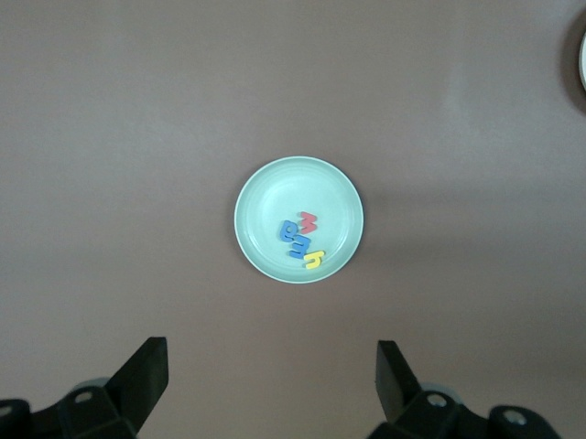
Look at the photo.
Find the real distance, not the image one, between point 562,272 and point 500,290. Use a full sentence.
Measured point to point, point 562,272 and point 500,290 are 11.1cm apart.

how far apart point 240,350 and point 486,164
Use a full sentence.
As the crow flies, point 240,350 to point 486,164 is 51.2cm.

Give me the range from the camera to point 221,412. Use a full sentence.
Measured from the camera, point 221,412 is 62.4cm away.

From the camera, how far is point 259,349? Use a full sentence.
The estimated depth of point 259,349 from the camera is 60.7cm.

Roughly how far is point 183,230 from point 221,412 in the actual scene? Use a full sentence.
Point 183,230 and point 221,412 are 33.2cm apart.

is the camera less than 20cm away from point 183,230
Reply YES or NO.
NO

